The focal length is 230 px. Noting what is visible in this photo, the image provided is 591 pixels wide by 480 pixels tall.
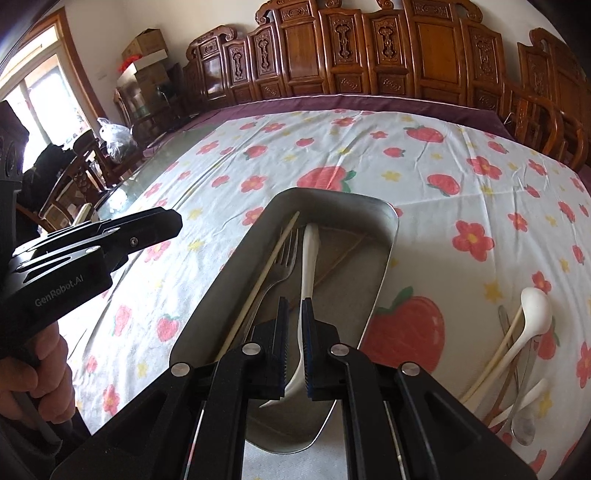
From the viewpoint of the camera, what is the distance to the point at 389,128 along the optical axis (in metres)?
0.39

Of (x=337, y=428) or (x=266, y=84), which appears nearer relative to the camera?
(x=337, y=428)

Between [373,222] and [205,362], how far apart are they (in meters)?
0.20

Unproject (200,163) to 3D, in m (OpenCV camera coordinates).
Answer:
(-0.221, -0.179, 0.477)

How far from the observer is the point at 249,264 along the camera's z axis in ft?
0.68

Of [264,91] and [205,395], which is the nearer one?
[205,395]

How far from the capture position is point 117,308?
252mm

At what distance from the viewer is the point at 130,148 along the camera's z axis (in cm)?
130.1

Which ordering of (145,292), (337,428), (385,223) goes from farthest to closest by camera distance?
(145,292) → (385,223) → (337,428)

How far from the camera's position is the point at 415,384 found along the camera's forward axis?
2.18 inches

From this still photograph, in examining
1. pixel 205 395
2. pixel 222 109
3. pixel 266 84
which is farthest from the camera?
pixel 222 109

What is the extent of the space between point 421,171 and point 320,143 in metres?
0.19

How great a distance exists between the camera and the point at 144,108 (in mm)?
1271

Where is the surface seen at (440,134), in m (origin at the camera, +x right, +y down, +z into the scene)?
(0.286, -0.212, 0.350)

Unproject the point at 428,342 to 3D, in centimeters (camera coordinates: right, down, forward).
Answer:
(11.1, 8.3, 15.1)

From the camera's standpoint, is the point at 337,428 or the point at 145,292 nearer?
the point at 337,428

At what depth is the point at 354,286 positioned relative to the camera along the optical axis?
203 mm

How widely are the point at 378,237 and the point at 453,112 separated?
877 millimetres

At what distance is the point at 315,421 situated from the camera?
0.13 metres

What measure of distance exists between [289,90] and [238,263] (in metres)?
1.27

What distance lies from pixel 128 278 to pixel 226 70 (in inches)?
60.09

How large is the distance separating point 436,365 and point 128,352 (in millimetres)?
330

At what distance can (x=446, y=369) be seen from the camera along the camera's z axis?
0.429ft
